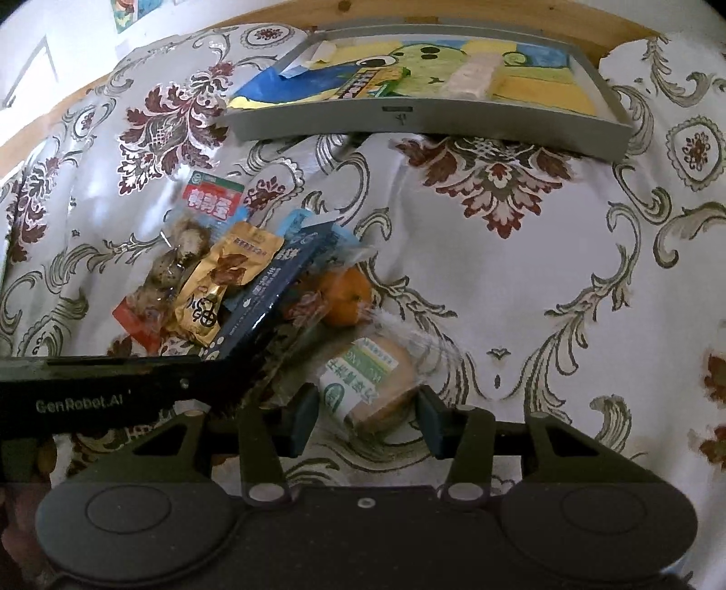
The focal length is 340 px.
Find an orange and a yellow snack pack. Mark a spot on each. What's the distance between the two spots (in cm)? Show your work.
Orange: at (346, 292), depth ≈ 19.9 cm
Yellow snack pack: at (243, 253), depth ≈ 23.7 cm
Offset across the image ≈ 8.6 cm
Depth offset = 23.7 - 19.9 = 3.8 cm
Straight-line distance = sqrt(offset across the image^2 + depth offset^2) = sqrt(8.6^2 + 3.8^2) = 9.4 cm
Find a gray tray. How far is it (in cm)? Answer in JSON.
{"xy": [603, 136], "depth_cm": 17.7}
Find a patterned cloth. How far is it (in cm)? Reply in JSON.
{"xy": [573, 279], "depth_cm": 18.2}
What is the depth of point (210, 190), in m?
0.242
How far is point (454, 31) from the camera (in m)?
0.320
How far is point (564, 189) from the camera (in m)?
0.192
